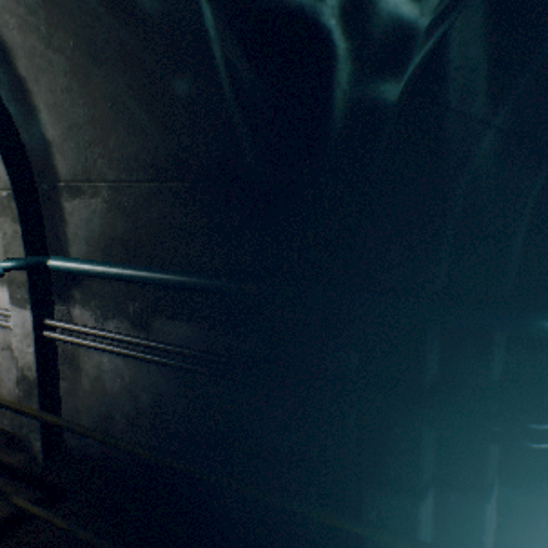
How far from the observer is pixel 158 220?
3.74m

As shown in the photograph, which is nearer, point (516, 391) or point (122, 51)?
point (122, 51)

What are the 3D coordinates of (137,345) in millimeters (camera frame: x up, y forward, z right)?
(-491, 3958, -967)

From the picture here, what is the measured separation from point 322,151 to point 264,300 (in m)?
0.90

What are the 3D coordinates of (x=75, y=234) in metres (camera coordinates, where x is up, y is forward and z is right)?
(0.29, 4.15, -1.49)

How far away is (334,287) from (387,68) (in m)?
1.13

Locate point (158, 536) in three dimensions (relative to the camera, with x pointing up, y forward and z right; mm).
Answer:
(-1669, 3739, -759)

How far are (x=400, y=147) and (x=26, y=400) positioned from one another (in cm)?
344

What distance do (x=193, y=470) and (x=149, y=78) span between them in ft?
7.09

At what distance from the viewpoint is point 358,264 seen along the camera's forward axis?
3.21 m

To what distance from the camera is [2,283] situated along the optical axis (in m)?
4.69

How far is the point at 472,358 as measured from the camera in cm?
316

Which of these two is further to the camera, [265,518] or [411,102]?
[265,518]

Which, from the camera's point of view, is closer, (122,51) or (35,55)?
(122,51)

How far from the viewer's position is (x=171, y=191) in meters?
3.61

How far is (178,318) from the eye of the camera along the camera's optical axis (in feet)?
12.7

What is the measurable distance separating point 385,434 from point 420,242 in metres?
1.06

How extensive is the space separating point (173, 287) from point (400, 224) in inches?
57.7

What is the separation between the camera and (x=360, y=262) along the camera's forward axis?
3.13 metres

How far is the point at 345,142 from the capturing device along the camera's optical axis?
2.98 meters

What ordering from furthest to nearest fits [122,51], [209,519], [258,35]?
[209,519] → [122,51] → [258,35]

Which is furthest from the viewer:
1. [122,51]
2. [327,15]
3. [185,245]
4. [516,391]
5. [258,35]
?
[185,245]

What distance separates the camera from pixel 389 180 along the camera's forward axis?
118 inches
